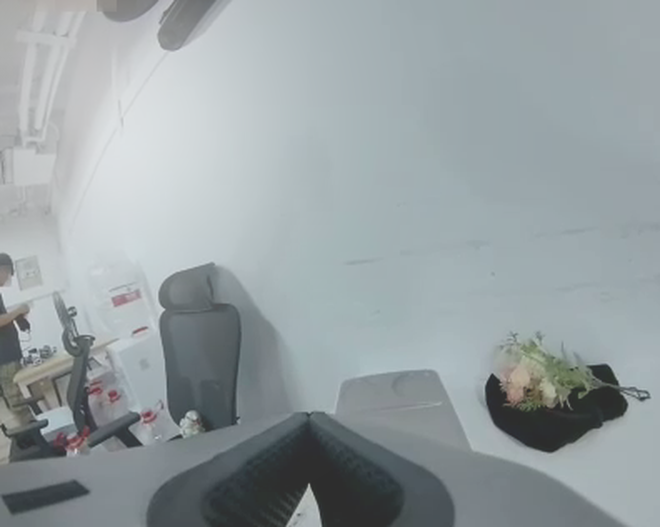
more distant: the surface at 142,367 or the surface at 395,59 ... the surface at 142,367
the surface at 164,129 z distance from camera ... 94.5 centimetres
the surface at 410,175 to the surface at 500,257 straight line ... 25.4 centimetres
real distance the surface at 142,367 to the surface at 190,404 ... 63.2 centimetres
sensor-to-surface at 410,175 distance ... 53.3 centimetres
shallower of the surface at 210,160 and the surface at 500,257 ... the surface at 500,257
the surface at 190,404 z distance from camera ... 83.3 centimetres
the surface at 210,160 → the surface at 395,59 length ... 67.1 centimetres
